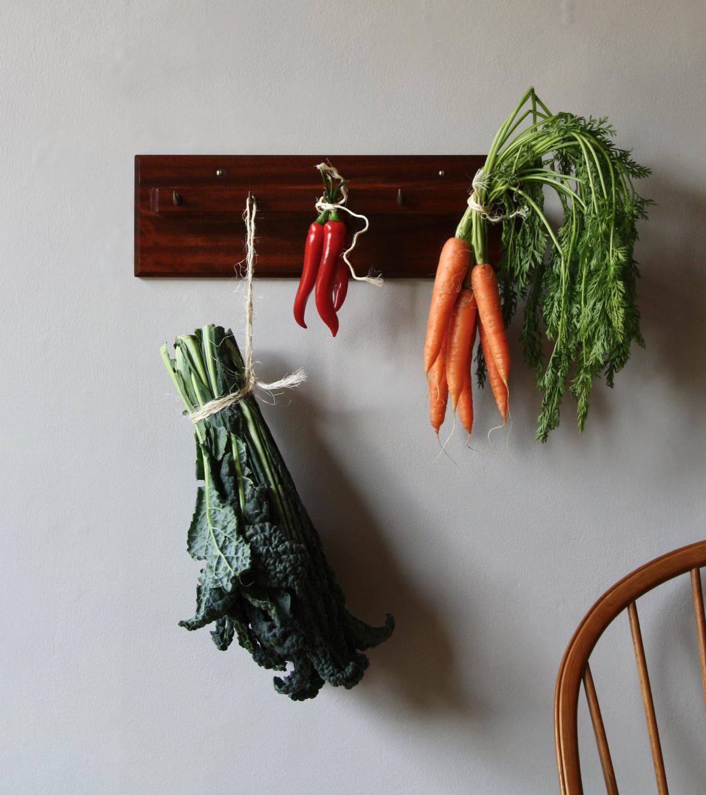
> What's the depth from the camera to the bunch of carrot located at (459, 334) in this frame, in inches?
The bunch of carrot located at (459, 334) sits about 44.8 in away.
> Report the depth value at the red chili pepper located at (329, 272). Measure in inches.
The camera is 44.4 in from the red chili pepper located at (329, 272).
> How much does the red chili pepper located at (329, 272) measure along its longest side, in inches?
Best guess, 4.9 in.
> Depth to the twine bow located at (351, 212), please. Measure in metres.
About 1.114 m.
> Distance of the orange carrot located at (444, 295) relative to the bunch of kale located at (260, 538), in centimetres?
roughly 31.6 cm
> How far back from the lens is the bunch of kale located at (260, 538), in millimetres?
Close to 1070 mm.
